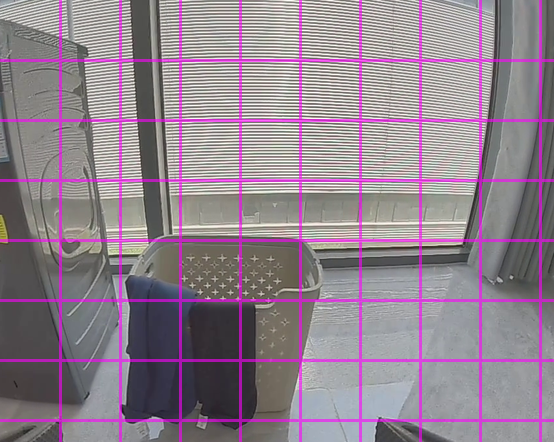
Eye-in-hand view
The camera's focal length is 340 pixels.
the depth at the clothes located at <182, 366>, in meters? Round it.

0.57 meters.

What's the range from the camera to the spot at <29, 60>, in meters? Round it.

0.47 meters.

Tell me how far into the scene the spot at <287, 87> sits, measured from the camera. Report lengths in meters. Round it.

1.25 meters.

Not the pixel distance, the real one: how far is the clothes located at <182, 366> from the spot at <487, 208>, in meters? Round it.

1.39 meters.

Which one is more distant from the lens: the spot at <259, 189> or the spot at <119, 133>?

The spot at <259, 189>.

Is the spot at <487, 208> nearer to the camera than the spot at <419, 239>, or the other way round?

The spot at <487, 208>.

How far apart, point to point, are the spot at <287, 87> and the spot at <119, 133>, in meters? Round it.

0.65 meters.

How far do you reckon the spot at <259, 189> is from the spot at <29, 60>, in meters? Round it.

0.99 meters.

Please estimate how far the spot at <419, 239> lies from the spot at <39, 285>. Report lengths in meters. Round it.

1.58 meters.

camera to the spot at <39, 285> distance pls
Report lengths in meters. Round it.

0.52 meters.

